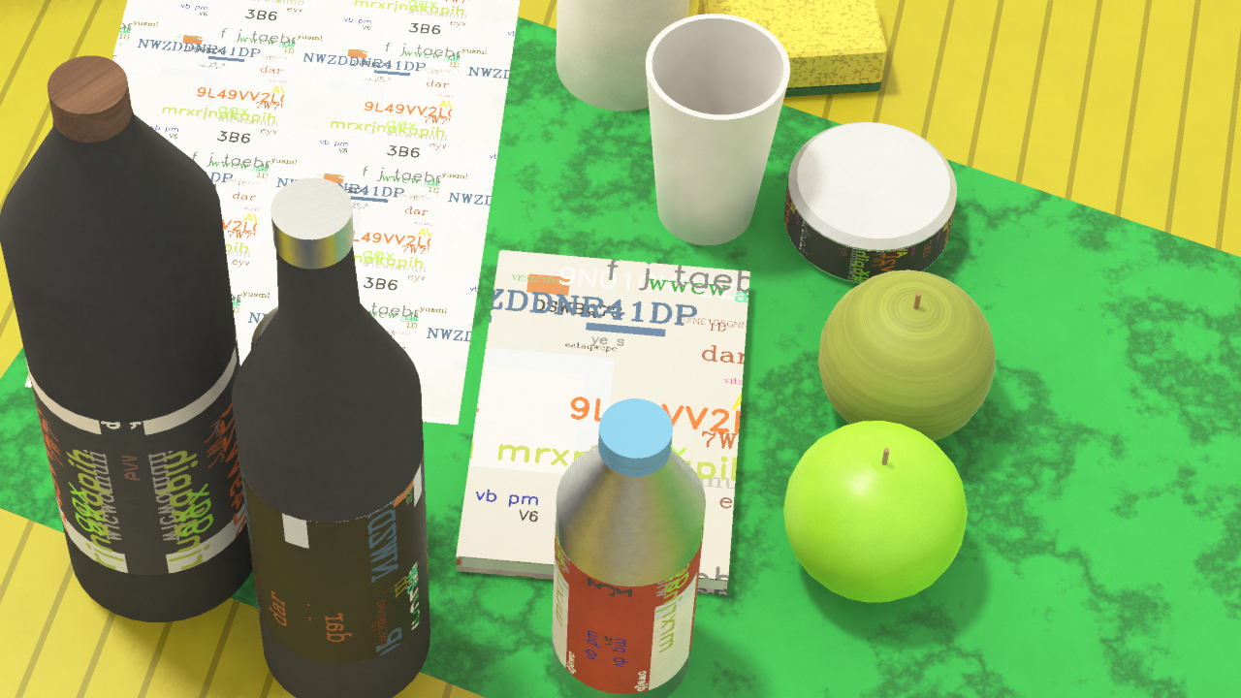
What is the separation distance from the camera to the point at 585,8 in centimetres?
142.5

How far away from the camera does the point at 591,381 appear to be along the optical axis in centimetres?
135.1

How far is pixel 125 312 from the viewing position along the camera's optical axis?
3.598 feet

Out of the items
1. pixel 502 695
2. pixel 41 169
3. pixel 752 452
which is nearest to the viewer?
pixel 41 169

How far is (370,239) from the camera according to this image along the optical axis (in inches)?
55.77

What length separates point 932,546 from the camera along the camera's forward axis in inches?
49.14

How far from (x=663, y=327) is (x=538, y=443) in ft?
0.31

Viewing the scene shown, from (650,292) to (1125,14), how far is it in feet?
1.11

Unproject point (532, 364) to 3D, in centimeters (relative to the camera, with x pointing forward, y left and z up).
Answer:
(135.6, 4.2, -0.8)

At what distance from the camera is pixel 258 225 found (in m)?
1.42

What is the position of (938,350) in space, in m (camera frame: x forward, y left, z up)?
(1.295, -0.147, -0.001)

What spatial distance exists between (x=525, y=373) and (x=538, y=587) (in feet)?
0.38

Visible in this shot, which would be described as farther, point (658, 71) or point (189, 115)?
point (189, 115)

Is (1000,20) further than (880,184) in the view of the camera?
Yes

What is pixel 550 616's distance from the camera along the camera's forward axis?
1285 millimetres

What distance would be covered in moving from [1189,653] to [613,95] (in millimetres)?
421

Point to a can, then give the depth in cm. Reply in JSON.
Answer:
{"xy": [869, 201], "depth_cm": 139.8}

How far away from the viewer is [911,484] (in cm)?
124.5
